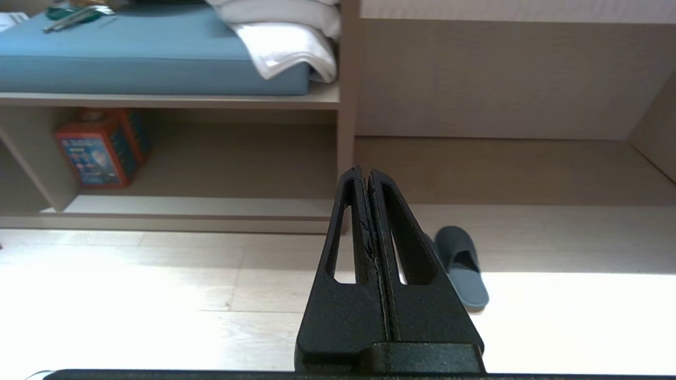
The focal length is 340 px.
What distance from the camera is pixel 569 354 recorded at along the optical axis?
29.84 inches

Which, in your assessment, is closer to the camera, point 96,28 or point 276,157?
point 96,28

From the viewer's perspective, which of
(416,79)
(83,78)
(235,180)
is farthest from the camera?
(416,79)

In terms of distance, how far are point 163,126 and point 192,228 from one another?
51.5 centimetres

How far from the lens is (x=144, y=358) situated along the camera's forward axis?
0.737 metres

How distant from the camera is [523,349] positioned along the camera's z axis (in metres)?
0.767

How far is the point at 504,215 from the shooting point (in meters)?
1.079

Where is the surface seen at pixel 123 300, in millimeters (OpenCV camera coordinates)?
(-541, 275, 839)

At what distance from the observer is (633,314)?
831 millimetres

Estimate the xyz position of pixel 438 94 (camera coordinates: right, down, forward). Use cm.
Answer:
(36.7, -35.8, 127.2)

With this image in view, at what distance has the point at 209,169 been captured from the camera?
1107mm

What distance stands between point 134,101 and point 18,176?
68.1 cm

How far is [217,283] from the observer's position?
88.4 centimetres

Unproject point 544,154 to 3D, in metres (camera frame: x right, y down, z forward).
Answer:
(0.791, -0.136, 1.314)

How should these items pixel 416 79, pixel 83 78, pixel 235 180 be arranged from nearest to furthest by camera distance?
pixel 83 78, pixel 235 180, pixel 416 79

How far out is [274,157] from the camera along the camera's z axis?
1.161 meters

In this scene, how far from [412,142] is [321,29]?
68.9cm

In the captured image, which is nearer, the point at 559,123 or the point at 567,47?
the point at 567,47

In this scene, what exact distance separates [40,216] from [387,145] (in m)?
1.143

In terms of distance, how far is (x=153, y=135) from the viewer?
1.231 m

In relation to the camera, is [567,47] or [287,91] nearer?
[287,91]

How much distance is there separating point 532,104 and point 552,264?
2.149ft

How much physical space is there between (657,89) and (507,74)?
574mm
